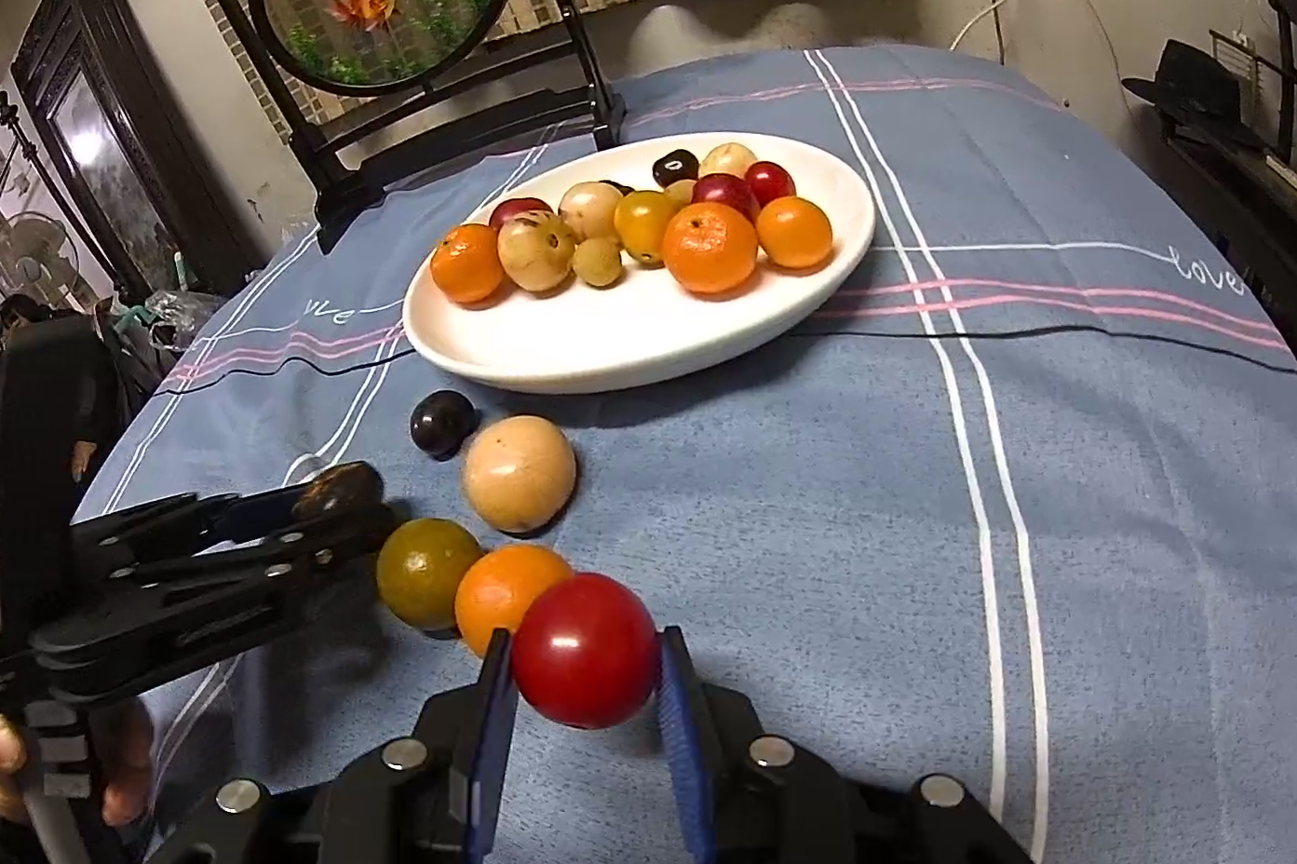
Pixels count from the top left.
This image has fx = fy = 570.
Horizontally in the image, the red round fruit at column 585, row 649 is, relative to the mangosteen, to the right.
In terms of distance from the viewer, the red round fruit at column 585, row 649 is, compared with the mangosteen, closer.
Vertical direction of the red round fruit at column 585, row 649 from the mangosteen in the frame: down
